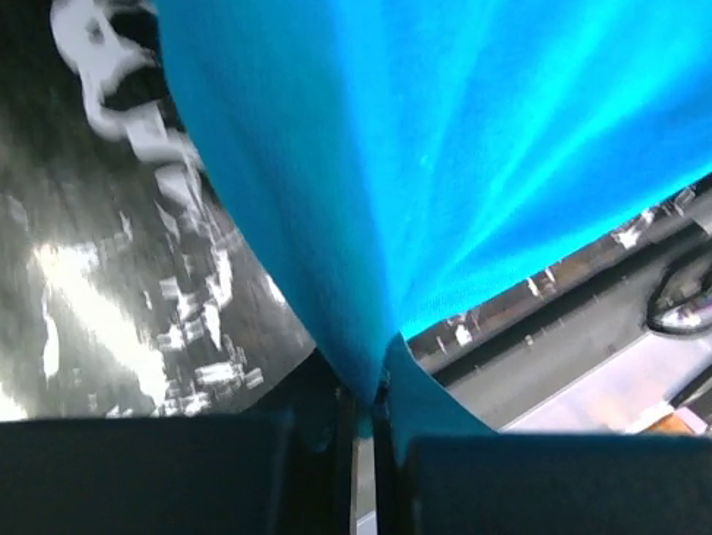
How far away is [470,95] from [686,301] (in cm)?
33.6

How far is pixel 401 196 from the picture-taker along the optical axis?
0.141 m

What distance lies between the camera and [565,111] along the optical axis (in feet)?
0.517

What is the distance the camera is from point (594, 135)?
17.1cm

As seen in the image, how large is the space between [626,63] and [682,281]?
0.254 metres

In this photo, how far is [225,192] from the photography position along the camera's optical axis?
4.94 inches

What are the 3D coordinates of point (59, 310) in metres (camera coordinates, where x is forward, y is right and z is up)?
(0.137, -0.070, -0.010)

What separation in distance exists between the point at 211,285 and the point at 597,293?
24.3 cm

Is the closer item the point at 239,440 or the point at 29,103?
the point at 239,440

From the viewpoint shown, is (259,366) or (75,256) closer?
(75,256)

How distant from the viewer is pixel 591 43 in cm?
14.8

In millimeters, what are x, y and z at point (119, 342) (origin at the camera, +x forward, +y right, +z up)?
(155, -63, -20)

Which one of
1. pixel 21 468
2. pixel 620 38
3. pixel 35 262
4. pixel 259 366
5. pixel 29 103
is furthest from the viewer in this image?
pixel 259 366

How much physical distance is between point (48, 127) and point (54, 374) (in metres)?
0.074

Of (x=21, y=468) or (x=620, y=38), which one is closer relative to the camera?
(x=21, y=468)

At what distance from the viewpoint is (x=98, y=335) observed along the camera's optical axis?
0.149 metres

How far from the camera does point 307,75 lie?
0.109 m

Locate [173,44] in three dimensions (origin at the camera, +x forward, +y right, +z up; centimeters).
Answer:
(10.4, -3.3, 4.1)

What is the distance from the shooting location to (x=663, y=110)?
182 mm

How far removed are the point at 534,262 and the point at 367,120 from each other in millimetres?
87

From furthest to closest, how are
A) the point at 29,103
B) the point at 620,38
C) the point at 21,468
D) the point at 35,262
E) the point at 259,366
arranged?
1. the point at 259,366
2. the point at 620,38
3. the point at 35,262
4. the point at 29,103
5. the point at 21,468

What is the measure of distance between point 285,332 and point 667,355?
19.57 inches

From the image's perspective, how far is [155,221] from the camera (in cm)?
13.2
